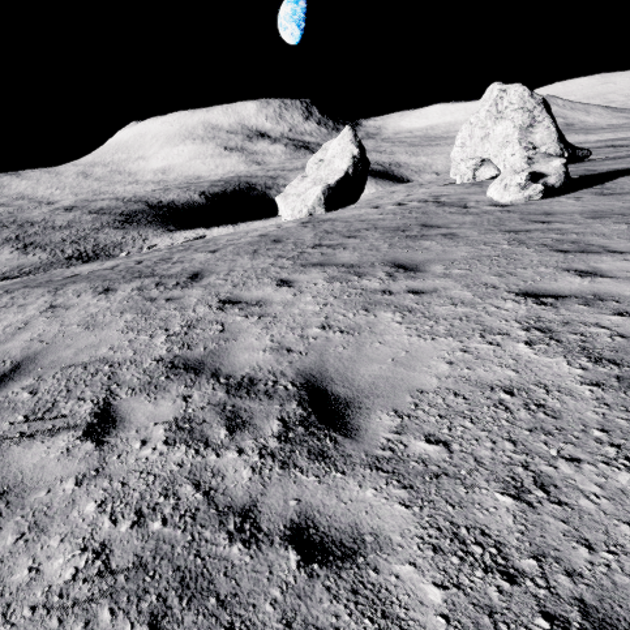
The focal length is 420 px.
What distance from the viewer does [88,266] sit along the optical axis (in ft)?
70.3

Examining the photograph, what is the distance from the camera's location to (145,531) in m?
2.26

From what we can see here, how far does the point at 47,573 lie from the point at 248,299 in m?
4.74

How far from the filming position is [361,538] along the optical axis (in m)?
2.11

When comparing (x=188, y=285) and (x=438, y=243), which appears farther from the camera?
(x=438, y=243)

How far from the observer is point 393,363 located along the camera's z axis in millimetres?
3929

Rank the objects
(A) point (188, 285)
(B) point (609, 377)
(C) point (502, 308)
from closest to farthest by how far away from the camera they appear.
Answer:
(B) point (609, 377) → (C) point (502, 308) → (A) point (188, 285)

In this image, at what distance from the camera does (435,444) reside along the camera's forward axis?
2.78 m

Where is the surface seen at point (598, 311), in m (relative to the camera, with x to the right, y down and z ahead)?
(2.77, -0.01, 4.44)

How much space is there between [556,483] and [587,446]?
0.42 m

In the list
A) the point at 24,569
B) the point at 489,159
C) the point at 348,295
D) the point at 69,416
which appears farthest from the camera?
the point at 489,159

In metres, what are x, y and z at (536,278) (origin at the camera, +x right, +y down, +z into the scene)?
(2.77, -0.43, 5.63)

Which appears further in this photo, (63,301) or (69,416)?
(63,301)

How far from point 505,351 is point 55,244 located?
290 feet

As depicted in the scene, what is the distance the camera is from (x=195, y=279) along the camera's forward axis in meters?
8.23

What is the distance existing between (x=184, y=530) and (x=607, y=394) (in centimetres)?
300

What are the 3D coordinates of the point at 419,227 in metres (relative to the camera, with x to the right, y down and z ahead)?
(2.48, -2.06, 10.65)

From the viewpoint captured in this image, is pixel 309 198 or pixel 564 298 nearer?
pixel 564 298

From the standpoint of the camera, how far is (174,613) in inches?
69.9

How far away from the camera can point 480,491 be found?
235cm

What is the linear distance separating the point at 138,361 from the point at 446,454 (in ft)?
11.7

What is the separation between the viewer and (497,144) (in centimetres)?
2900

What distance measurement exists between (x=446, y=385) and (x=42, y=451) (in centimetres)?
334
